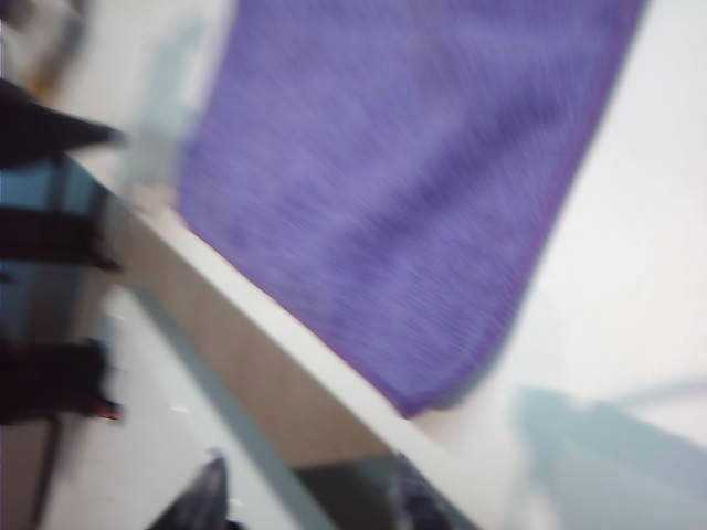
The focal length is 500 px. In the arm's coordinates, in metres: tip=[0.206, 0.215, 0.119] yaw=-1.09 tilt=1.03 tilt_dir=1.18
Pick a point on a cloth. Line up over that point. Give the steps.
Cloth: pixel (409, 188)
Going straight down, the gripper lands at: (542, 421)
Gap right in the image ≈ -0.056 m
Gap up in the image ≈ 0.088 m
Image right, in the arm's axes = (cos(yaw), sin(yaw)) = (cos(-1.09), sin(-1.09)) = (0.462, -0.887)
Image up, in the arm's axes = (-sin(yaw), cos(yaw)) = (0.887, 0.462)
Move = gap right × image right + gap up × image up = -0.056 × (0.462, -0.887) + 0.088 × (0.887, 0.462) = (0.052, 0.090) m
Goal = tip + move = (0.206, 0.215) + (0.052, 0.090) = (0.258, 0.305) m
Distance to move = √(0.052² + 0.090²) = 0.104 m
Lined up before the move (within 0.02 m)? 0.104 ≥ 0.02, so no
